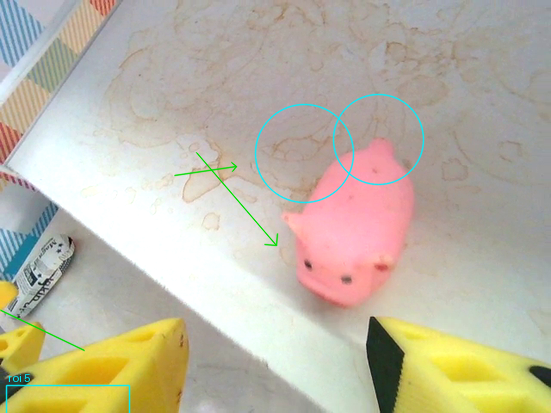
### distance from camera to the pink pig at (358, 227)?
Approximately 9.1 centimeters

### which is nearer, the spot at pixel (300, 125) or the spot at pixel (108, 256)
The spot at pixel (300, 125)

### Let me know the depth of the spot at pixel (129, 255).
Approximately 14.4 centimeters

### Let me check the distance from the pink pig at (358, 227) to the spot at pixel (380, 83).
Approximately 6.9 centimeters

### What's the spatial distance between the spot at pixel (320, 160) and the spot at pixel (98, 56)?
Approximately 15.5 centimeters

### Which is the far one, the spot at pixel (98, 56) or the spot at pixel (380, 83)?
The spot at pixel (98, 56)

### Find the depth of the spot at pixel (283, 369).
Approximately 10.9 centimeters

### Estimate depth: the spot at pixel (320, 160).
Approximately 12.9 centimeters

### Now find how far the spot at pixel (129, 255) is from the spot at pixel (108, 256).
Approximately 48.5 centimeters

